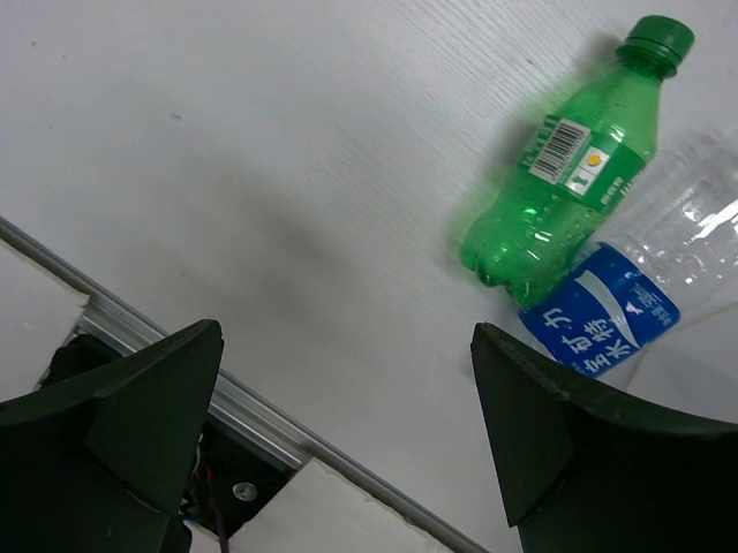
The gap from the gripper tips to the green bottle is around 0.15 meters.
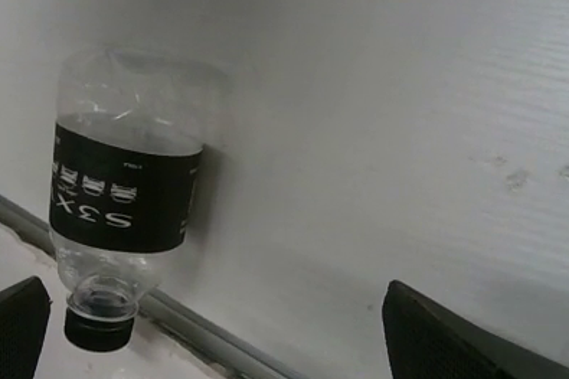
The gap from the gripper tips to the bottle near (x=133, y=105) is around 0.09 meters.
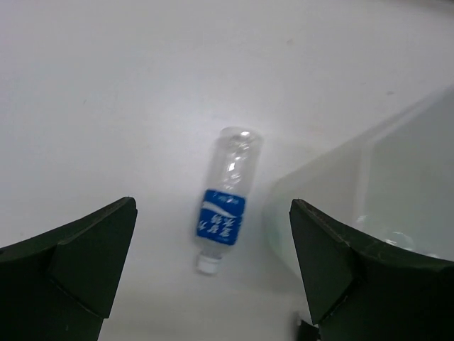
The gap from the gripper tips to the bottle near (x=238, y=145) is around 0.31 meters.
